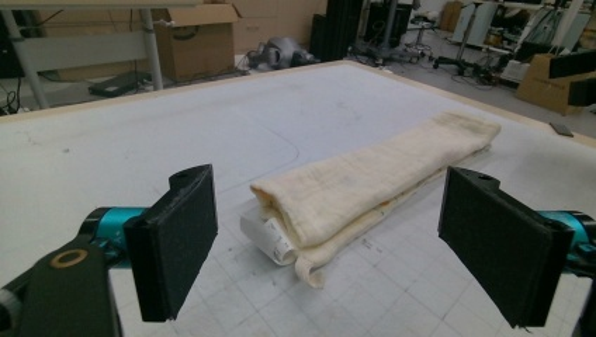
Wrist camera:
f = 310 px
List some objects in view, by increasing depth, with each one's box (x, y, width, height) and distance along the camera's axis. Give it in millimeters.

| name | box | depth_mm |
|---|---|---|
| small black object | [439, 167, 135, 160] | 84 |
| beige folded towel | [250, 112, 250, 176] | 229 |
| small black object | [550, 122, 24, 16] | 489 |
| cardboard box | [35, 10, 114, 71] | 1951 |
| cardboard box | [153, 4, 86, 77] | 2295 |
| cardboard box | [516, 53, 80, 62] | 2606 |

